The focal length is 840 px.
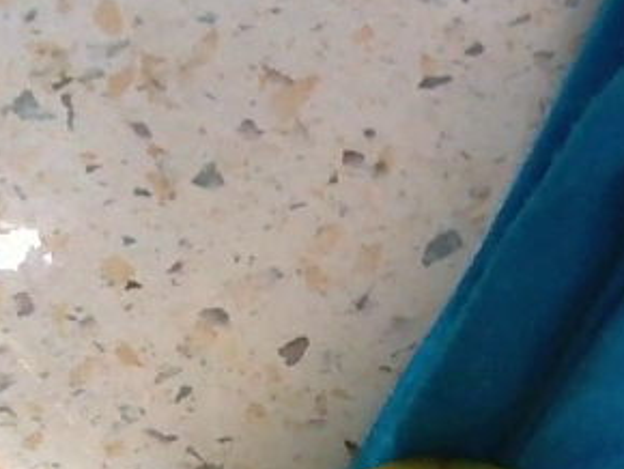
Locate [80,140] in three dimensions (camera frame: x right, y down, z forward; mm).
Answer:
(-20, -8, 78)

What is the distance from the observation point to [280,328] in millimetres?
87

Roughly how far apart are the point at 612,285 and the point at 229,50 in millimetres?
44

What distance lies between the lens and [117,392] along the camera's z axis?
0.090 m

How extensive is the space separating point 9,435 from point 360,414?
1.43 inches

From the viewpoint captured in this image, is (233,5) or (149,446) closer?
(233,5)

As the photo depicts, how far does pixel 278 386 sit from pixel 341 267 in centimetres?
1.5

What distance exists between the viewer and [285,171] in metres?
0.080

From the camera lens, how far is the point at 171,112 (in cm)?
7.7

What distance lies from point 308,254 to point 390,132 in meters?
0.015

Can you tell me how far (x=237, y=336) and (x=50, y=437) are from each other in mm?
23

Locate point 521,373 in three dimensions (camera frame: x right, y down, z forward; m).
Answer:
(0.022, 0.014, 0.085)

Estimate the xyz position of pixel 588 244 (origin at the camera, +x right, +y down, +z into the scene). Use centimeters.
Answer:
(2.7, 0.1, 8.0)

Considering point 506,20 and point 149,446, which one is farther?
point 149,446

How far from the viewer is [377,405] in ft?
0.301

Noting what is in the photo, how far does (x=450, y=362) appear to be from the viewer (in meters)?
0.085

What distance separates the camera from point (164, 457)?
0.094m

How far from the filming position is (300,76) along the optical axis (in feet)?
0.248

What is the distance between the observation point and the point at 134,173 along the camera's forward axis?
3.13 inches
